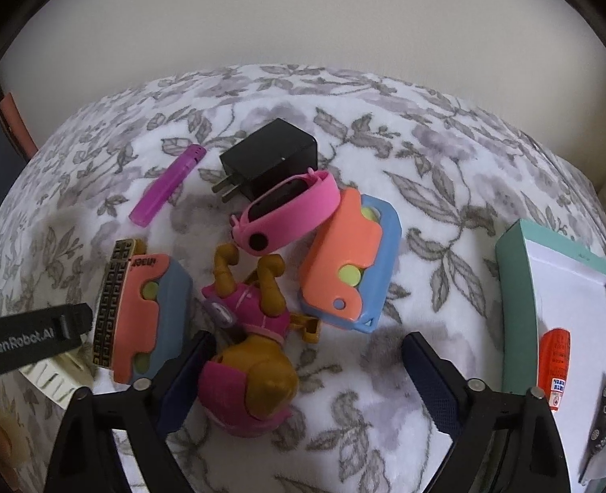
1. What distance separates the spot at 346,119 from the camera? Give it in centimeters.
20.3 centimeters
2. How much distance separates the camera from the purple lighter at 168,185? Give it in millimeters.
159 millimeters
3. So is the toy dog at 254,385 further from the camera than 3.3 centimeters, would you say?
Yep
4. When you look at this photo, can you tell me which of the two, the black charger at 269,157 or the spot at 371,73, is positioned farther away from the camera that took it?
The spot at 371,73
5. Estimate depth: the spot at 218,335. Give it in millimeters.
113 millimeters
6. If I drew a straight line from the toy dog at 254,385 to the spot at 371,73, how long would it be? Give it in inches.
14.8 inches
